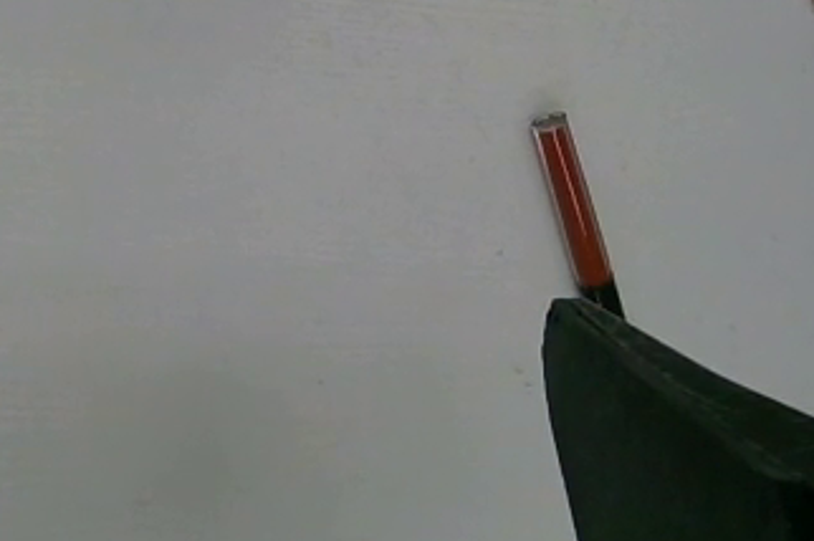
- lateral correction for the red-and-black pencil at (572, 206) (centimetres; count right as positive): 10.9
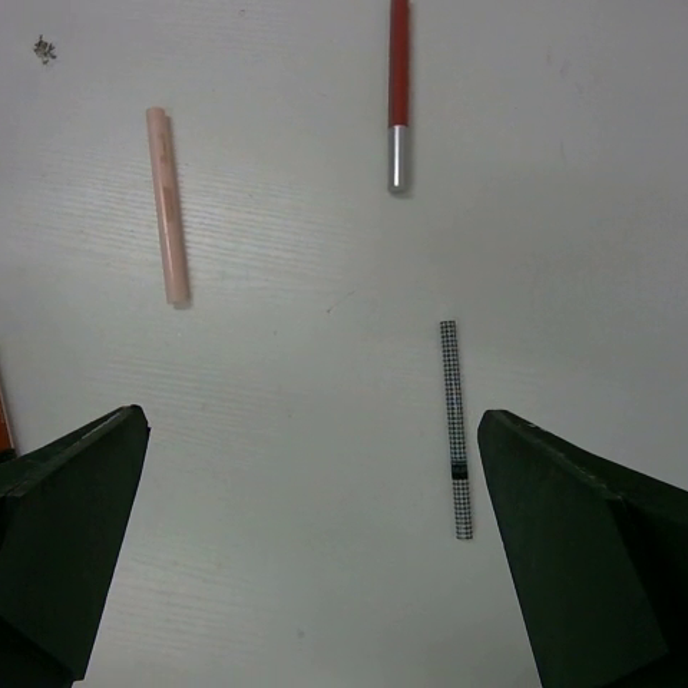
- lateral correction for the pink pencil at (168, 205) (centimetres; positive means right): -9.1
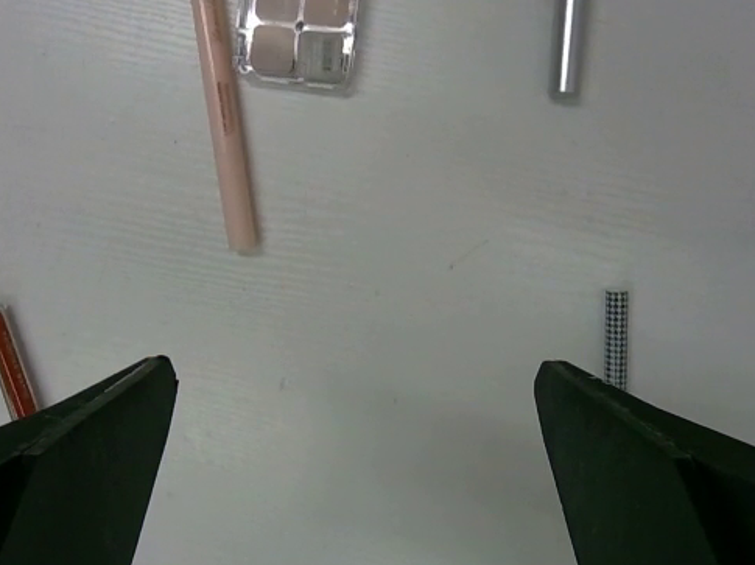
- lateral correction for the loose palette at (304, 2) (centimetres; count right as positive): -2.1
